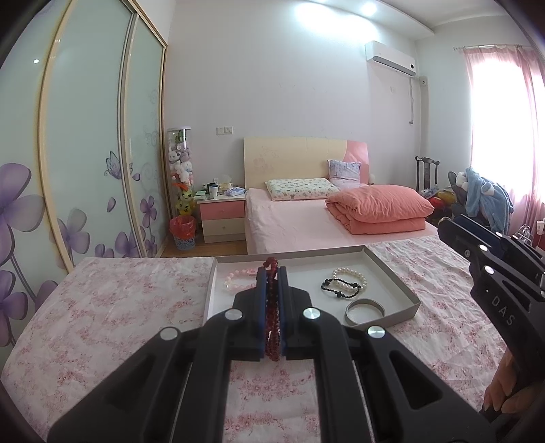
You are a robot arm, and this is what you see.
Checking: how far is the surface at [114, 96] from my camera right now (inches)? No need to be exact.
36 inches
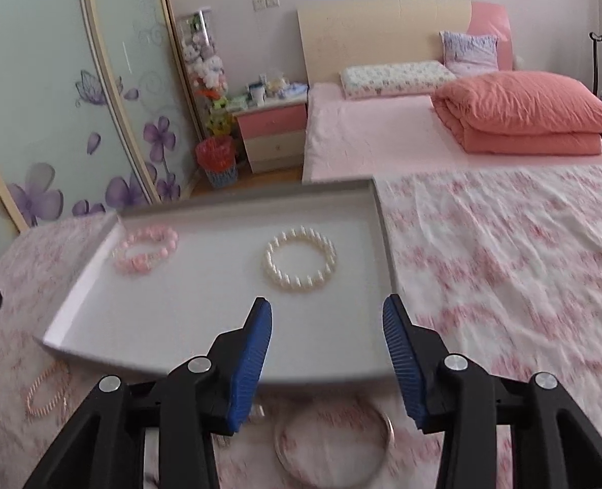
Checking: how far is the surface at [584, 251] from my camera right now (inches)? No need to be exact.
8 inches
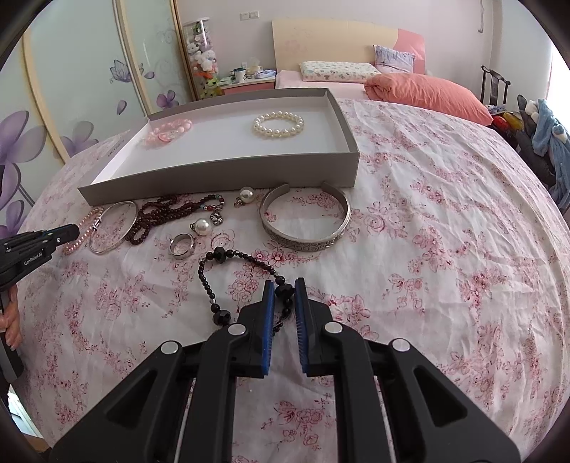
Checking: how far is the surface at [250, 181] from my camera right now (inches)? No need to be exact.
7 inches
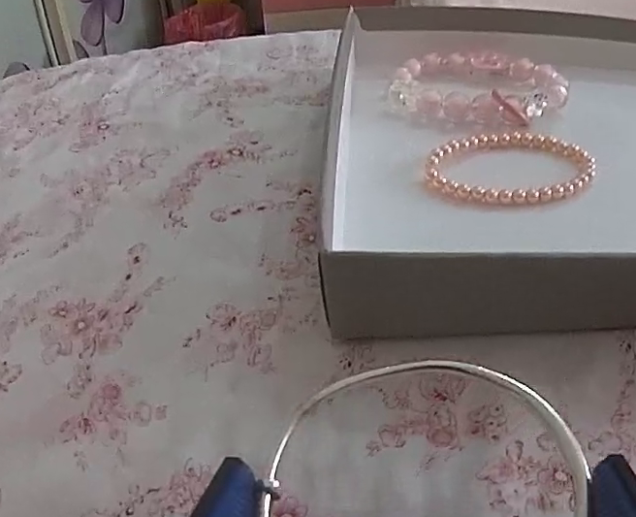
Checking: how far is the surface at [458, 462] from my camera right now (inches)? No need to be exact.
6 inches
